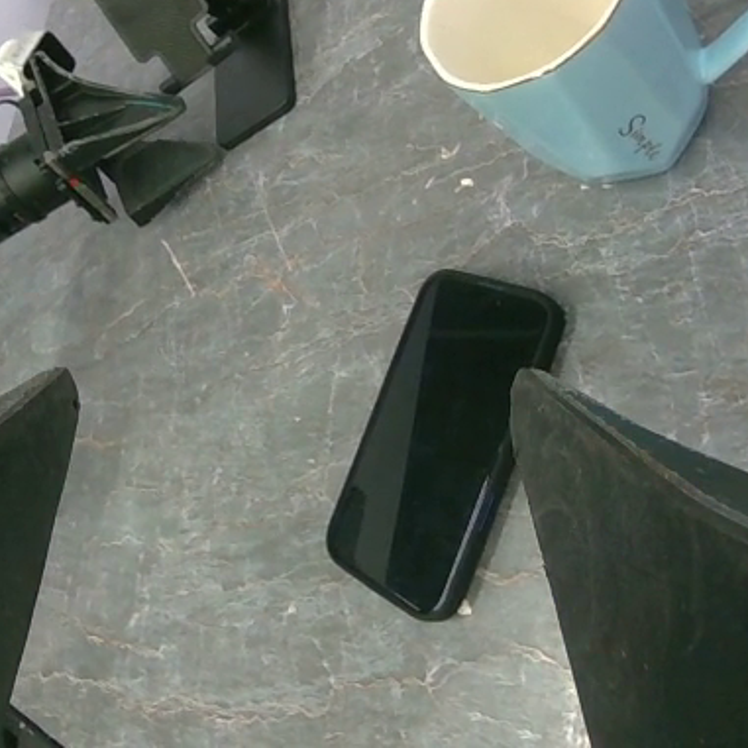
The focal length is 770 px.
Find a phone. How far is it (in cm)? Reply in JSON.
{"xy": [430, 472], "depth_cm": 34.4}
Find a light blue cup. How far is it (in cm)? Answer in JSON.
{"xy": [556, 26], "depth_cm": 27.3}
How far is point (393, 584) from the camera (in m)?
0.34
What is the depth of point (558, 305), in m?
0.34
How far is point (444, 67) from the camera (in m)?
0.28
